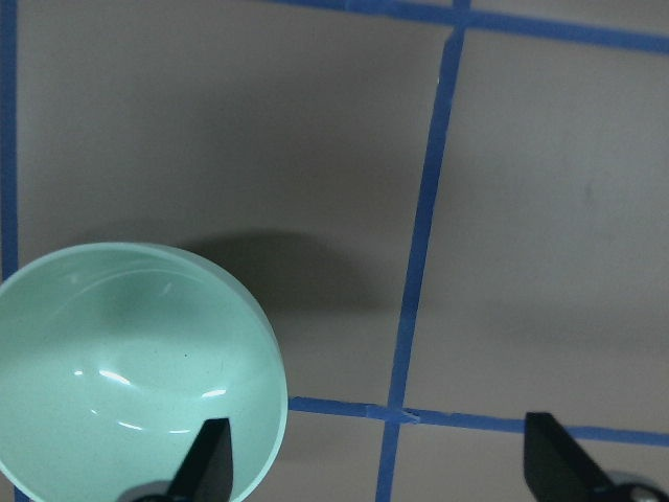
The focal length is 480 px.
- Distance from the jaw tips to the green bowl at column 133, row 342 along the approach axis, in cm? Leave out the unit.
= 12
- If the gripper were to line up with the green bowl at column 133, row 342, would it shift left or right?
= left
